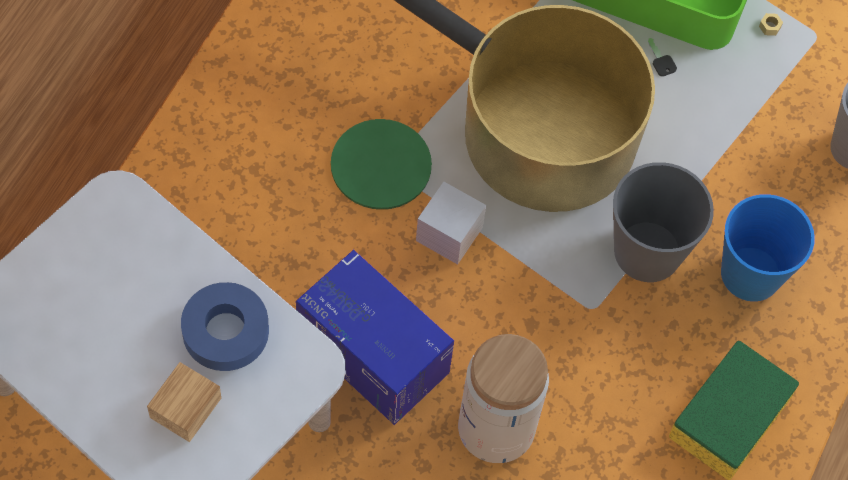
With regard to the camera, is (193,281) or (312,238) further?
(312,238)

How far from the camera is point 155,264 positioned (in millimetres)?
1551

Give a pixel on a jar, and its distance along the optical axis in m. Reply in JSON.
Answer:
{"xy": [503, 398], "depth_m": 1.512}

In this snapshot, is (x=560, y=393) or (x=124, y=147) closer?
(x=560, y=393)

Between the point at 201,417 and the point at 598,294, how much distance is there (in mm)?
419

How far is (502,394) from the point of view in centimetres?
151.4

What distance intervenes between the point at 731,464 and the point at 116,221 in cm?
56.3

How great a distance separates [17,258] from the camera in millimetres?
1548

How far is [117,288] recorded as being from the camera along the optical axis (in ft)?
5.05

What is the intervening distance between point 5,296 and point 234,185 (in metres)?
0.29

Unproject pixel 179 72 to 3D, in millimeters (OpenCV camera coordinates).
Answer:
(-280, -191, 2138)

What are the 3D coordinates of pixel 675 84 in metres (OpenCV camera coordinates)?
(0.244, -0.151, 1.815)

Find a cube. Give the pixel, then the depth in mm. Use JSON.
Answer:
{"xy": [450, 222], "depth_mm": 1687}

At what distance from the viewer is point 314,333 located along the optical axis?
60.22 inches

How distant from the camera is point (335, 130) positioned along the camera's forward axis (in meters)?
1.78

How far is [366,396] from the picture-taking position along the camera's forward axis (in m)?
1.65

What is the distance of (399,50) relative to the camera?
5.967 feet

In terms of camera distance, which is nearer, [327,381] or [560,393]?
[327,381]

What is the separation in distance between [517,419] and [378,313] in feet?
0.53
